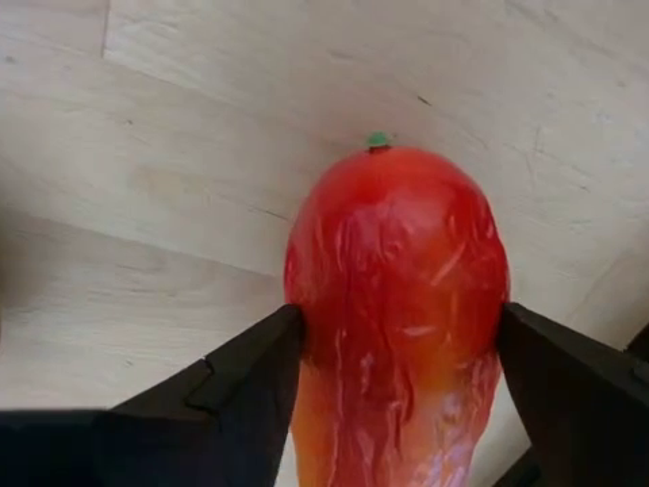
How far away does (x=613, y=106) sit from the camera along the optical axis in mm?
112

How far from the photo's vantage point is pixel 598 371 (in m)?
0.07

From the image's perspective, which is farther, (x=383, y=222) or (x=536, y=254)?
(x=536, y=254)

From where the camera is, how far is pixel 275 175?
120 millimetres

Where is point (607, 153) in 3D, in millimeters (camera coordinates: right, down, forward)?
(81, -26, 119)

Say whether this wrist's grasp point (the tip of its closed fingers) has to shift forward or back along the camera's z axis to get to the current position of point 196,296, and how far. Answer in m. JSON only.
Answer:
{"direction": "forward", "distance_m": 0.034}

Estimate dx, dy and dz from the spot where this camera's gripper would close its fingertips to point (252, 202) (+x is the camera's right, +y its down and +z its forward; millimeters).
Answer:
(-38, -31, 16)

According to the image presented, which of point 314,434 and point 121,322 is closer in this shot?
point 314,434

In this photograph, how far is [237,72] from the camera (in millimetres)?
106

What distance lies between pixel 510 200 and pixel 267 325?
82 mm

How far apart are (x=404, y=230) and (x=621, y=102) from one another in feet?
0.26

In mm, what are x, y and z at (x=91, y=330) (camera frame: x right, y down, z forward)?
(-76, 29, 148)

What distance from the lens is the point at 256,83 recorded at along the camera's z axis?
0.11 metres

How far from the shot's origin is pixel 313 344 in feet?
0.32

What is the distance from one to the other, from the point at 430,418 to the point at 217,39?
0.10 metres

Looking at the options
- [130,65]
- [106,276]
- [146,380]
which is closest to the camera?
[130,65]

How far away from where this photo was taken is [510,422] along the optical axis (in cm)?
18.8

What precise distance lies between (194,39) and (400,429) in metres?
0.10

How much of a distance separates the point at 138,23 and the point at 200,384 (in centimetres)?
8.1

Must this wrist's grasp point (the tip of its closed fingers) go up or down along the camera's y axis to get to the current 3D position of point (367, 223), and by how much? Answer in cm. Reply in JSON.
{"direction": "up", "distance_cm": 2.3}

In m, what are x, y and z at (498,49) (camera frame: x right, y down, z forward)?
(0.043, -0.048, 0.104)

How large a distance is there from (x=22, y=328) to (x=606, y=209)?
0.621ft

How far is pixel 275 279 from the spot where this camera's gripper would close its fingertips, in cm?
4.6

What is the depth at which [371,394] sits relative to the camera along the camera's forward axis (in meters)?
0.09

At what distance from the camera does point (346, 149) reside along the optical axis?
117mm

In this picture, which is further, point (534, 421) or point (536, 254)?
point (536, 254)

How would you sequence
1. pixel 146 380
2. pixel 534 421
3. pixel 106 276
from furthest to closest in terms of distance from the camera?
1. pixel 146 380
2. pixel 106 276
3. pixel 534 421
